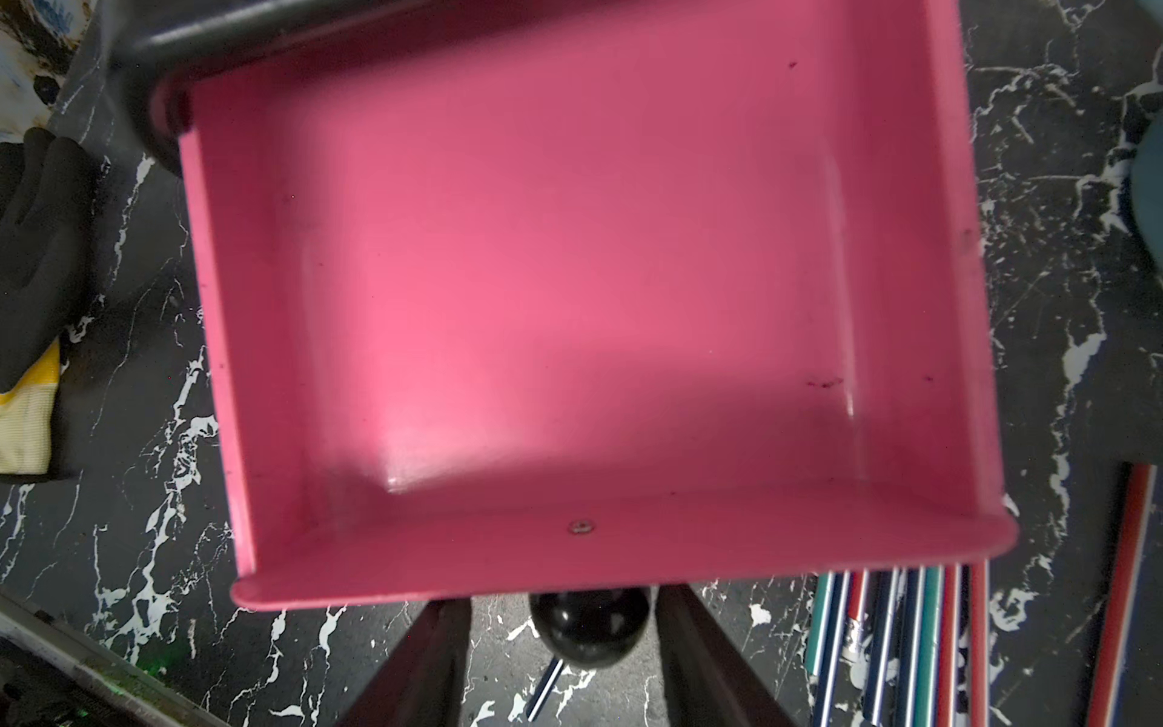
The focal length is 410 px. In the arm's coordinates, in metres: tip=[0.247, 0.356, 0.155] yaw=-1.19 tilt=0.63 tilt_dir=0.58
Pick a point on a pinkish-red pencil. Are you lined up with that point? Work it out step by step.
Pinkish-red pencil: pixel (951, 601)
Where the gripper would land if lowered vertically: (567, 601)
Error right in the image ≈ 0.171 m
Error up in the image ≈ -0.038 m
Image right, in the arm's axes = (cos(yaw), sin(yaw)) = (cos(-1.19), sin(-1.19)) = (0.372, -0.928)
Image up, in the arm's axes = (-sin(yaw), cos(yaw)) = (0.928, 0.372)
Move = error right × image right + error up × image up = 0.171 × (0.372, -0.928) + (-0.038) × (0.928, 0.372) = (0.028, -0.173) m
New position = tip + move = (0.247, 0.356) + (0.028, -0.173) = (0.275, 0.183) m
Length of the move = √(0.028² + (-0.173)²) = 0.175 m
Lined up (within 0.02 m)? 0.175 ≥ 0.02, so no
